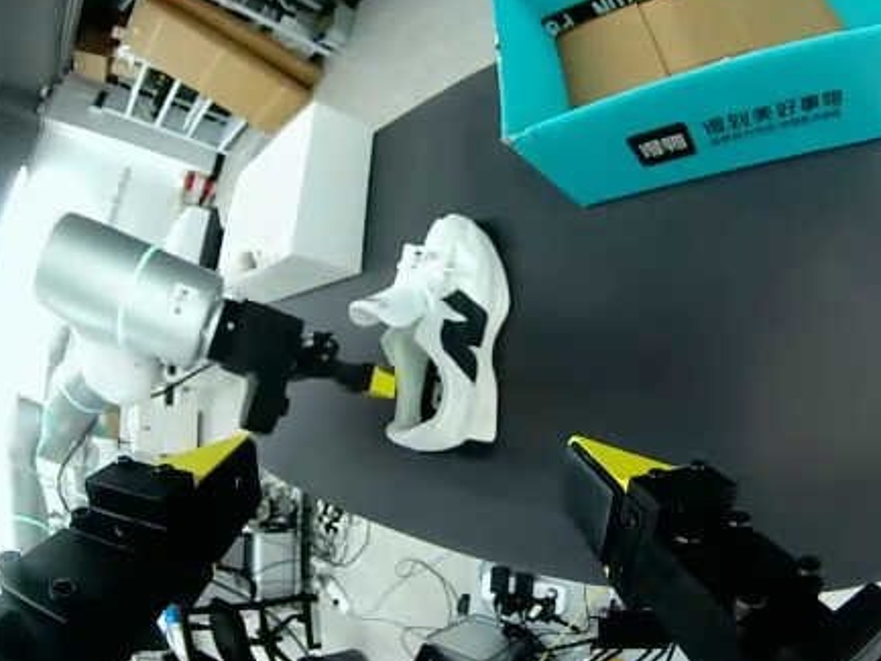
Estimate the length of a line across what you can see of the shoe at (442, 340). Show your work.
Real size ≈ 23.7 cm
Opposite edges: (412, 245), (473, 439)
Size in pixels = √((473 - 412)² + (439 - 245)²) = 203 px
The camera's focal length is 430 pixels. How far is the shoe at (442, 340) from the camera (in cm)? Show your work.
Distance from the camera = focal length · real size / size in pixels = 430 · 23.7 / 203 = 50.2 cm
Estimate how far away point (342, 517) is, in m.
1.779
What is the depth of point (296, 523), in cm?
188.8
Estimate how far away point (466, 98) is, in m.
0.641
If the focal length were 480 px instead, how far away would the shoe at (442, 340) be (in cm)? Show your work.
Distance from the camera = focal length · real size / size in pixels = 480 · 23.7 / 203 = 56.0 cm
